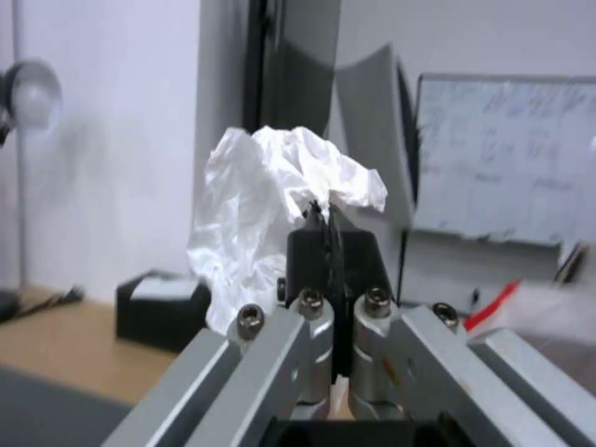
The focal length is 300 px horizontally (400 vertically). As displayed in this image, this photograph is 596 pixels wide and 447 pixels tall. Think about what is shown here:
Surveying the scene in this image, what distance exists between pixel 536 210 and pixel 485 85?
0.90 meters

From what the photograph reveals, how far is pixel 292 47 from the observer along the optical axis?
2.946 ft

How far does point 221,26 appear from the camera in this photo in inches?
31.48

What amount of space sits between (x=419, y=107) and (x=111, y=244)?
250.5 cm

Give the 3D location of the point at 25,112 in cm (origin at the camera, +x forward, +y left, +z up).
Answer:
(63.9, 57.9, 18.1)

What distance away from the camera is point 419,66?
2620mm

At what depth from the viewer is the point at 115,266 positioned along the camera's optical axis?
0.83 m

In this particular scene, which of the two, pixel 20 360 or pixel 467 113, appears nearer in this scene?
pixel 20 360

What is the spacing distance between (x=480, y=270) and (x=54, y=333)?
3.10m

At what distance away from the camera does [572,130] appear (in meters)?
2.40

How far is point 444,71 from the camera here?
8.478 feet

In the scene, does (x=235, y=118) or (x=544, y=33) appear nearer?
(x=235, y=118)

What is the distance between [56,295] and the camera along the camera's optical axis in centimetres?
81.1

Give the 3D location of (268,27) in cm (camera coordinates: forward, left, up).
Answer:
(78.1, 7.9, 38.5)

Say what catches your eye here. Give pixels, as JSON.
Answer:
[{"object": "tissue", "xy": [274, 205]}]

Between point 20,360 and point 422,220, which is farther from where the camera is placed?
point 422,220

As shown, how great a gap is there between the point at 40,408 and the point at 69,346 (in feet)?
0.59

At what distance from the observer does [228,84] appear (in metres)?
0.86
